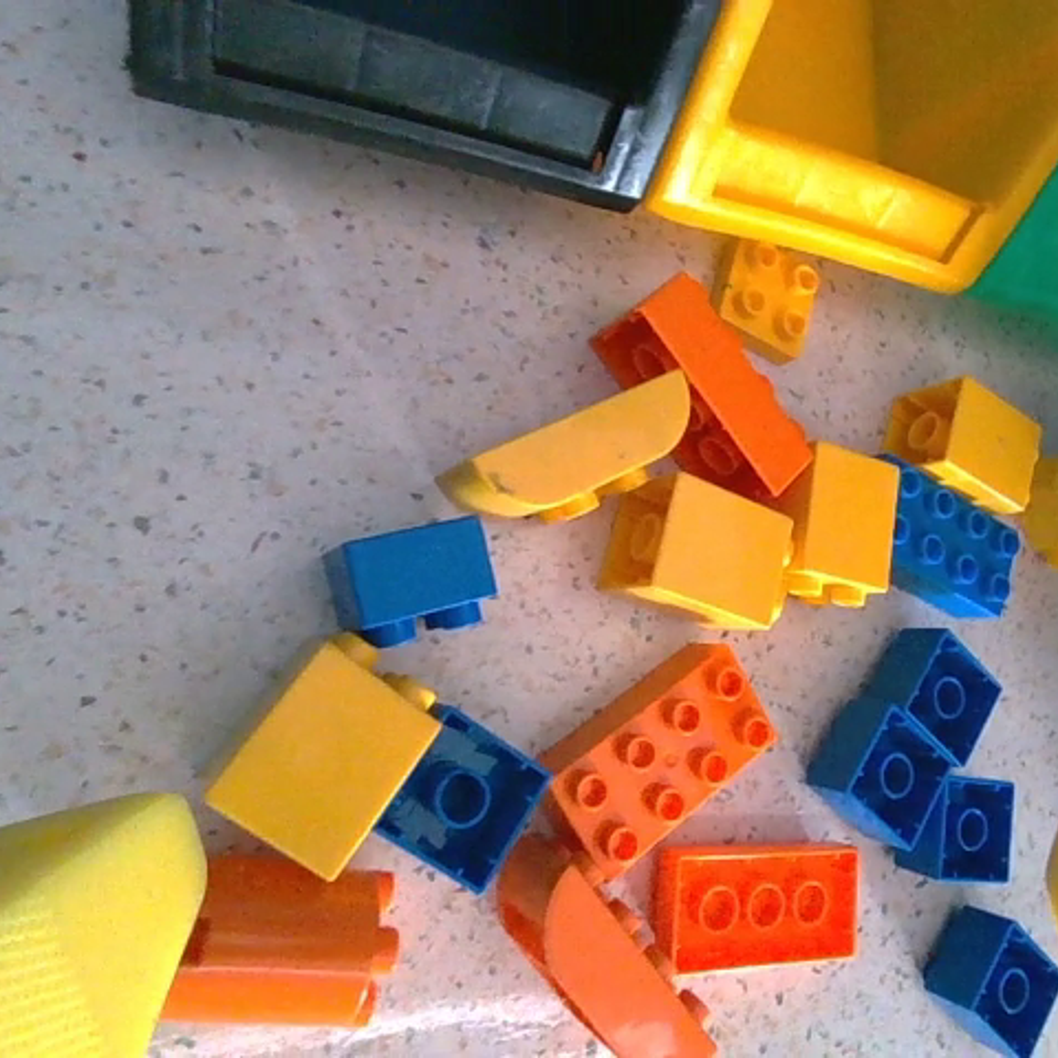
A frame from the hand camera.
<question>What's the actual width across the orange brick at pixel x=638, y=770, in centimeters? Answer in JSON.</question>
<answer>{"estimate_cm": 3.5}</answer>
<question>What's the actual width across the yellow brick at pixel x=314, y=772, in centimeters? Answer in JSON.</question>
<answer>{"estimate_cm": 3.2}</answer>
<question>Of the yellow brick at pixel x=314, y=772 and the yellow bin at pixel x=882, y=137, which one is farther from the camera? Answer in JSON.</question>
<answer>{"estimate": "yellow bin"}</answer>
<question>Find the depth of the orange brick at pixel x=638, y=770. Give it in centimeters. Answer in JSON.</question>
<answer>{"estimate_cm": 21.6}</answer>
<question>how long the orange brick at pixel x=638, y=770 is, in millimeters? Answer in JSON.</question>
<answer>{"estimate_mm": 63}</answer>
